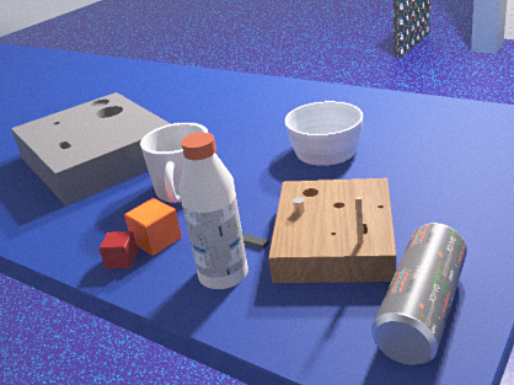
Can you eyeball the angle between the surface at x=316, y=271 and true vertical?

0°.

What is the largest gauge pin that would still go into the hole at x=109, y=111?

4.3 cm.

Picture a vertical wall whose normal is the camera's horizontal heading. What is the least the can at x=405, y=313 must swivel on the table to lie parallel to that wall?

63°.

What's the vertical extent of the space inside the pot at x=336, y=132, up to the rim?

4.8 cm.

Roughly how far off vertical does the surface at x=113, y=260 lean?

0°.

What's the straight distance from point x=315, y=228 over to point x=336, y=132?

26.6 cm.

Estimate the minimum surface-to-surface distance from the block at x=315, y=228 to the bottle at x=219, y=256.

2.7 cm.

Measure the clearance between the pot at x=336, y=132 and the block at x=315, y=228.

8.0 cm.

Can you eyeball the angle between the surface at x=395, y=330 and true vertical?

0°.

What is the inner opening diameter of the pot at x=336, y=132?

10.0 cm.

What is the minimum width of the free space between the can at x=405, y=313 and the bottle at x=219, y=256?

15.0 cm.

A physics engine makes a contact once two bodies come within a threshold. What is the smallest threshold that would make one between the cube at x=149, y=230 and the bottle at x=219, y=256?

5.7 cm.

